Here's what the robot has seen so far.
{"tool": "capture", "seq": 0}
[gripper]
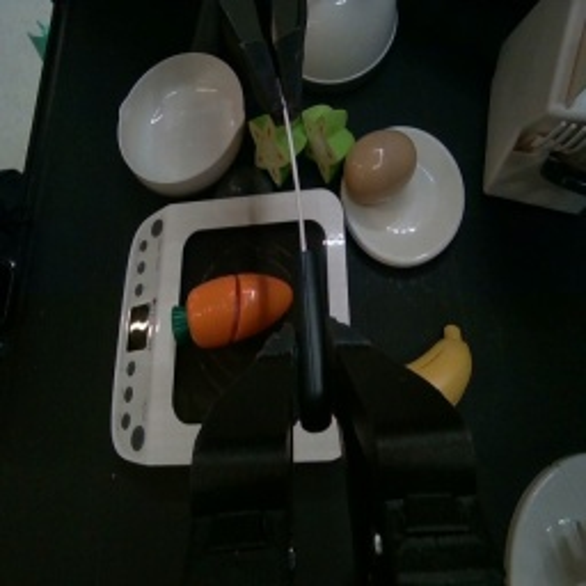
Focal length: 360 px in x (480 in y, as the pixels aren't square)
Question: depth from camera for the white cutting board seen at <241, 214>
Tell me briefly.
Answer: Maybe 296 millimeters.

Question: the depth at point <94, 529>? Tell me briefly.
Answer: 268 millimeters.

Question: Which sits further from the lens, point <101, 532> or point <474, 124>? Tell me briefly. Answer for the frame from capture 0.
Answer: That's point <474, 124>.

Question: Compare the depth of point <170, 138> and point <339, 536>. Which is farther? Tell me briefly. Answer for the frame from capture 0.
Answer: Point <170, 138> is deeper.

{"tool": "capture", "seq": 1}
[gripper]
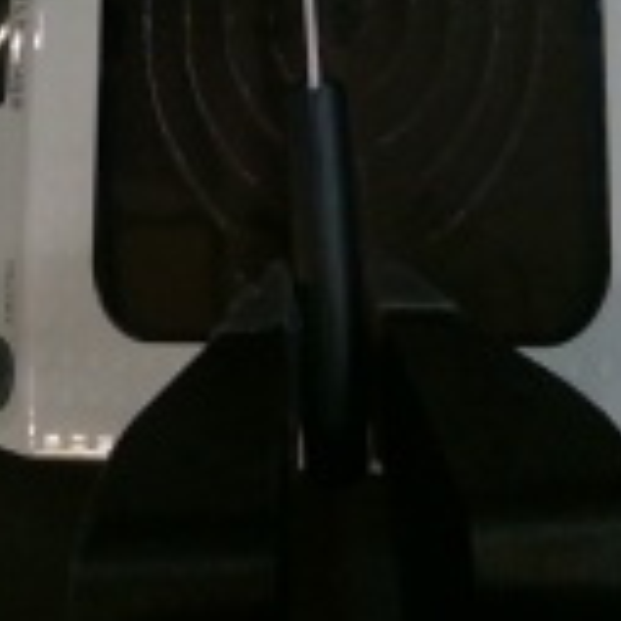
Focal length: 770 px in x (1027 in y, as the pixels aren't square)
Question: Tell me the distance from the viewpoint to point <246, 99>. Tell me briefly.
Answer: 179 millimeters or so.

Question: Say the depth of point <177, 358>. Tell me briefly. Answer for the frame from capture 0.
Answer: Around 275 millimeters.

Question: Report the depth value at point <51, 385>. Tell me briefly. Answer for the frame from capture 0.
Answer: I'd estimate 306 millimeters.

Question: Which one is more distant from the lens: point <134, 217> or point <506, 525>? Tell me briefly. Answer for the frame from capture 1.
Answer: Point <134, 217> is the farther one.

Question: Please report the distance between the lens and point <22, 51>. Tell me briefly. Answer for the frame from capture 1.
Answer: Around 181 millimeters.

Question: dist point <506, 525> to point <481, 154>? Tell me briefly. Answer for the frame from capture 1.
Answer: Straight line: 109 millimeters.

